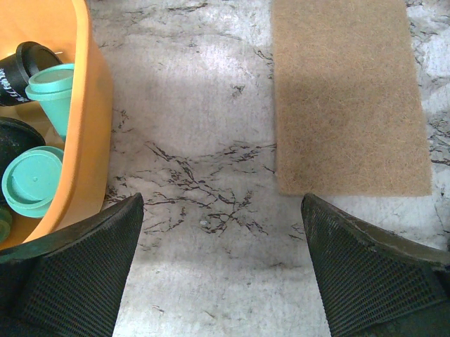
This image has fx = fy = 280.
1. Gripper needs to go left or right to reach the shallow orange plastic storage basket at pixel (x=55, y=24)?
left
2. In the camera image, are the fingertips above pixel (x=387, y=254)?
yes
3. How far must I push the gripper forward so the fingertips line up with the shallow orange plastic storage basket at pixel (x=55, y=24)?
4.0 in
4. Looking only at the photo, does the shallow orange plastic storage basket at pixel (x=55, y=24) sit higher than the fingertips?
yes
